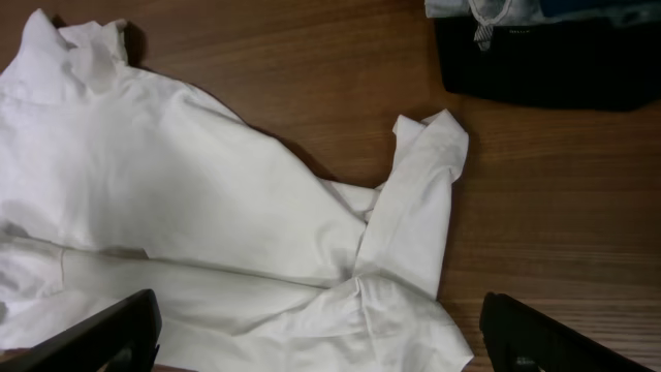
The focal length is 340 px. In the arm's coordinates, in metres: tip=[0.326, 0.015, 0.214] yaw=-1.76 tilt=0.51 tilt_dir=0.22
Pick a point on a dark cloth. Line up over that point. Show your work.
Dark cloth: at (568, 65)
Where the gripper would land: (379, 233)
Error right in the picture ≈ 0.150 m
Error up in the picture ≈ 0.138 m
Picture right, in the arm's axes = (cos(yaw), sin(yaw)) = (cos(-1.76), sin(-1.76)) = (-0.188, -0.982)
Picture up, in the arm's axes = (-sin(yaw), cos(yaw)) = (0.982, -0.188)
Move = error right × picture right + error up × picture up = 0.150 × (-0.188, -0.982) + 0.138 × (0.982, -0.188) = (0.107, -0.173) m
Target = tip + move = (0.326, 0.015) + (0.107, -0.173) = (0.433, -0.158) m
Length of the move = √(0.107² + (-0.173)²) = 0.203 m
Lined up before the move (within 0.02 m)? 0.203 ≥ 0.02, so no
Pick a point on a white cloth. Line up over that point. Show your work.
White cloth: at (294, 285)
Where the gripper would land: (379, 233)
Error right in the picture ≈ -0.081 m
Error up in the picture ≈ -0.054 m
Picture right, in the arm's axes = (cos(yaw), sin(yaw)) = (cos(-1.76), sin(-1.76)) = (-0.188, -0.982)
Picture up, in the arm's axes = (-sin(yaw), cos(yaw)) = (0.982, -0.188)
Move = error right × picture right + error up × picture up = -0.081 × (-0.188, -0.982) + (-0.054) × (0.982, -0.188) = (-0.038, 0.090) m
Target = tip + move = (0.326, 0.015) + (-0.038, 0.090) = (0.288, 0.105) m
Length of the move = √((-0.038)² + 0.090²) = 0.098 m
Lined up before the move (within 0.02 m)? 0.098 ≥ 0.02, so no
